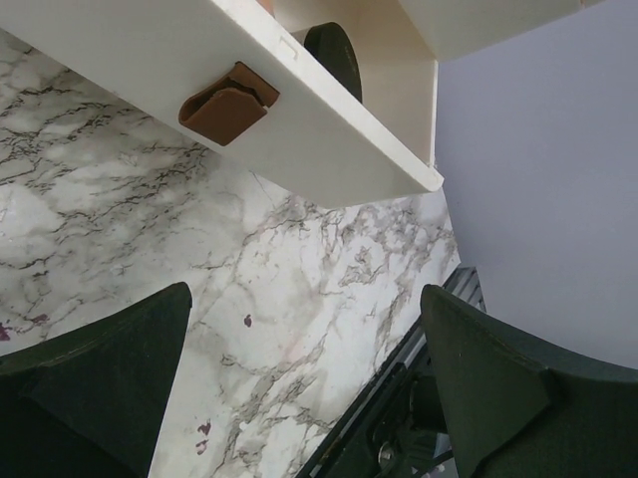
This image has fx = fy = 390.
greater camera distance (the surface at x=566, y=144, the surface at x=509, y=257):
surface at x=509, y=257
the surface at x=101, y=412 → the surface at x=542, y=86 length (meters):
0.636
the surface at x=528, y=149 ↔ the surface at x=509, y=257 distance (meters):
0.180
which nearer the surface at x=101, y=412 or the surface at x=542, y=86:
surface at x=101, y=412
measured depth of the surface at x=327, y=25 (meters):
0.204
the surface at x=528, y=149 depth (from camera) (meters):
0.582
